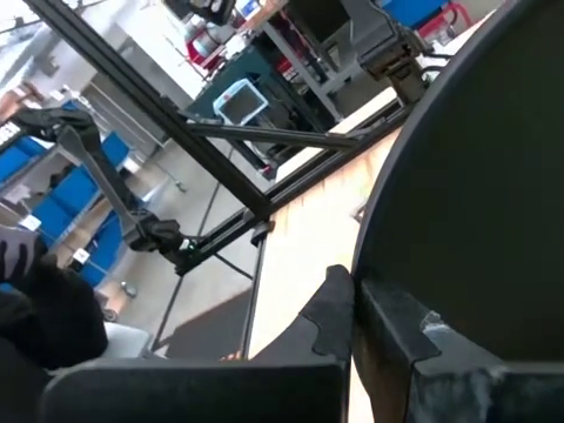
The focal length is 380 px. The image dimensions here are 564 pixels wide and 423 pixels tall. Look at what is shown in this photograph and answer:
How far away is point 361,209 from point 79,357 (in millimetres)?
640

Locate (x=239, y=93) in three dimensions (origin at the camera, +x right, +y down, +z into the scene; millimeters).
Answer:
(-272, -767, 2503)

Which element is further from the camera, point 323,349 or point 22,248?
point 22,248

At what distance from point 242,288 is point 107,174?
1689 mm

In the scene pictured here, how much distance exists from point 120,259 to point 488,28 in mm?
4276

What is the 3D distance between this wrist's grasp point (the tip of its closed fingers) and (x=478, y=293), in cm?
5.5

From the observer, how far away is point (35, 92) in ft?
13.841

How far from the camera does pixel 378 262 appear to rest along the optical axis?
0.373 ft

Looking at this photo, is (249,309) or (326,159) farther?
(326,159)

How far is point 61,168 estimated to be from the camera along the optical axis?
13.162 feet

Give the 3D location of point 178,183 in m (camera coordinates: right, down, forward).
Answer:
(-1.250, -0.336, 4.768)

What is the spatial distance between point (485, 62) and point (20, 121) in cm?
88.5

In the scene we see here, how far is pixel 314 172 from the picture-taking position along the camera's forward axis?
0.738 meters

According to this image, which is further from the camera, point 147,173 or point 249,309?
point 147,173

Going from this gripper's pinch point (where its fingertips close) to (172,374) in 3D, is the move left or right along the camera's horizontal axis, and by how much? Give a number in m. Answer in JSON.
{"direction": "left", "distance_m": 0.031}

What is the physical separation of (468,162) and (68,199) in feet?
13.840

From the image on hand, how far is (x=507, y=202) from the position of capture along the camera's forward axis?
11.8 cm

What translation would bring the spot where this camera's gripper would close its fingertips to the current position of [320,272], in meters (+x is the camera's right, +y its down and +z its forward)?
(0.034, 0.068, 0.433)

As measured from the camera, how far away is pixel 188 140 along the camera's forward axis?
0.702 m

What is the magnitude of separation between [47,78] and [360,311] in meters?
5.092

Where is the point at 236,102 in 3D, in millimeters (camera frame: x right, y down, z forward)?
(-291, -716, 2540)

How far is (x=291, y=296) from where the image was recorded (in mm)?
549

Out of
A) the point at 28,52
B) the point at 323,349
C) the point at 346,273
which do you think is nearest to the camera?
the point at 323,349

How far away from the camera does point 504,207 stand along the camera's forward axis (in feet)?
0.388

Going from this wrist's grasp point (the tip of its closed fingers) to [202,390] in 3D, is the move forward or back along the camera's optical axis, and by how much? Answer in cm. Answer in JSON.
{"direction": "back", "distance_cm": 7.2}

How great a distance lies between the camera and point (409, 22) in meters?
2.272

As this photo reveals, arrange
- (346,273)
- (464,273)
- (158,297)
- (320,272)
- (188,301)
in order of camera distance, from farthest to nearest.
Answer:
(158,297) → (188,301) → (320,272) → (464,273) → (346,273)
